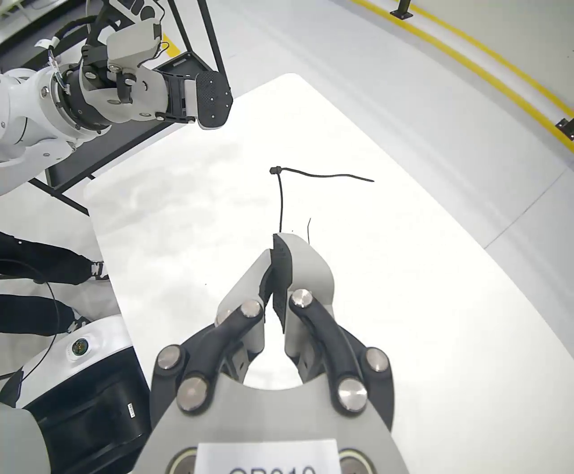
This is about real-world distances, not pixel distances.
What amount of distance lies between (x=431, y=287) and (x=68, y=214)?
181.6 cm

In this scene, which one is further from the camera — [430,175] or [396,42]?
[396,42]

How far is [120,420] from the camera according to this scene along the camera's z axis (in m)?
0.473

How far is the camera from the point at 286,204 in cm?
42.2

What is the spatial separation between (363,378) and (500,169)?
5.212 feet

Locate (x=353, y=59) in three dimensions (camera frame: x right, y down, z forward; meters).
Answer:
(0.517, -1.199, 1.424)

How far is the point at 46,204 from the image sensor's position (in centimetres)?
132.7

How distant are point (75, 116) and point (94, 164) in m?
0.653

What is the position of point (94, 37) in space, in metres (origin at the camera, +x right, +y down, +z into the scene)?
(-0.193, -0.208, 0.207)

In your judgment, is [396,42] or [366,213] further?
[396,42]

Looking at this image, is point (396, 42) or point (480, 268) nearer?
point (480, 268)

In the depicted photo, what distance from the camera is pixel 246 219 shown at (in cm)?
41.7

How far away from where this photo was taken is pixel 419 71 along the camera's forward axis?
133.6 centimetres

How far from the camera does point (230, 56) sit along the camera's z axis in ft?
5.080

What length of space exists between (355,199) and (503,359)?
337 millimetres

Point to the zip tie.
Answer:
(281,202)

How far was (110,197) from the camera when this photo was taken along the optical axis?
456 mm

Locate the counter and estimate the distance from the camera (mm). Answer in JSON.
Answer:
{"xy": [403, 291], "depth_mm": 347}

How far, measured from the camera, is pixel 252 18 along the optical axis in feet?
5.677
